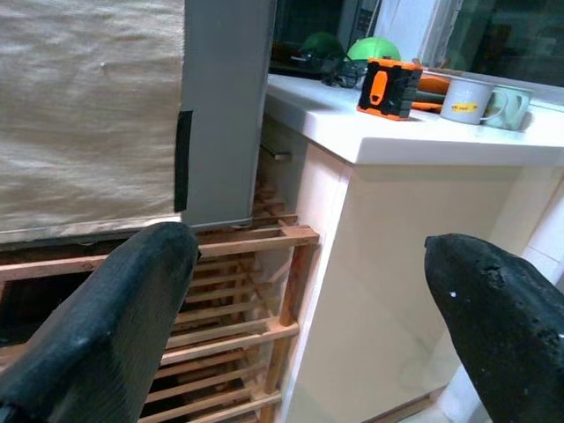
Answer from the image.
How far away does the point at (398, 92) sit from the point where this was shot?
Depth: 55.6 cm.

What distance is the point at (224, 56) from the camera at?
Looks like 35.7 cm.

please estimate depth for the point at (397, 87)
Roughly 55.4 cm.

